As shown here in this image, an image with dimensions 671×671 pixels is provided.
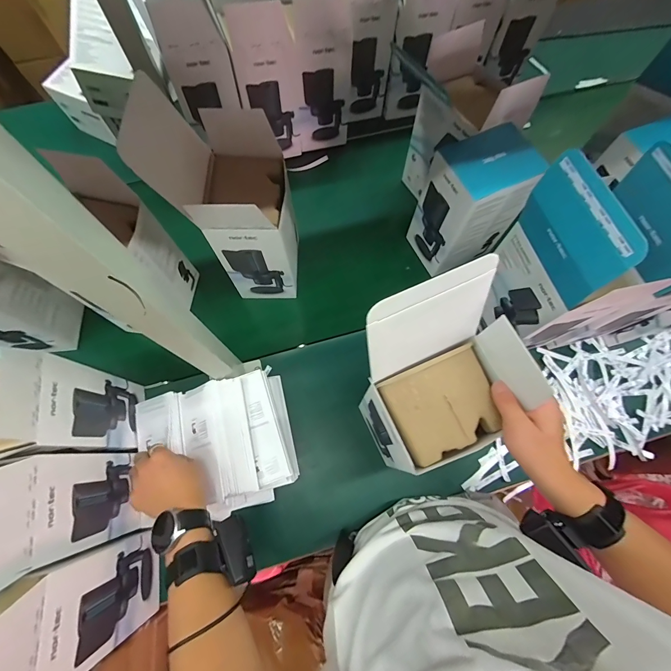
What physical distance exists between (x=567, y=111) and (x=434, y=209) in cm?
45.7

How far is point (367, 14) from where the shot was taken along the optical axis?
2.114 feet

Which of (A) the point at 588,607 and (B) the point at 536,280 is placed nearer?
(A) the point at 588,607

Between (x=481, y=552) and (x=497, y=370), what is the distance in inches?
7.77

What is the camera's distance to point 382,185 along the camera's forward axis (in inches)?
42.44

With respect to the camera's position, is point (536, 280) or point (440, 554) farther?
point (536, 280)

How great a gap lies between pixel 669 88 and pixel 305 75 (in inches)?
25.59

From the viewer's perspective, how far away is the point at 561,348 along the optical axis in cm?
65.4

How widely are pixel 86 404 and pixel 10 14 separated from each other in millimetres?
1833

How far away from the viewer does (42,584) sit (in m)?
0.328

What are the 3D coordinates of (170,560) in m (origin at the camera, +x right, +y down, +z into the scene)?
(-0.191, 0.261, 0.383)

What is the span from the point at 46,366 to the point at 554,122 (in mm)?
1110

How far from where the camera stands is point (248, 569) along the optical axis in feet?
1.261

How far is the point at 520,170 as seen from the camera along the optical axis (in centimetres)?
53.6

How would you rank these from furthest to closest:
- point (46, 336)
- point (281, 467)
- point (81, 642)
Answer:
point (46, 336) > point (281, 467) > point (81, 642)

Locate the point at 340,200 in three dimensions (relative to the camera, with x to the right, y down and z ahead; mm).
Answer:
(17, -472, 1161)

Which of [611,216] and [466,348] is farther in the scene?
[466,348]

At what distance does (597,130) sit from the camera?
67.9 centimetres

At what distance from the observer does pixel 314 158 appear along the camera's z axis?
0.850 m

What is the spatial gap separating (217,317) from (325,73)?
0.567m

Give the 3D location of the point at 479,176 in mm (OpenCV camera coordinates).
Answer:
(240, -264, 551)

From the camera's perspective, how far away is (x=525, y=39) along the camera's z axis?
0.754 meters

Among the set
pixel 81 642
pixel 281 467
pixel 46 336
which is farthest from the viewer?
pixel 46 336
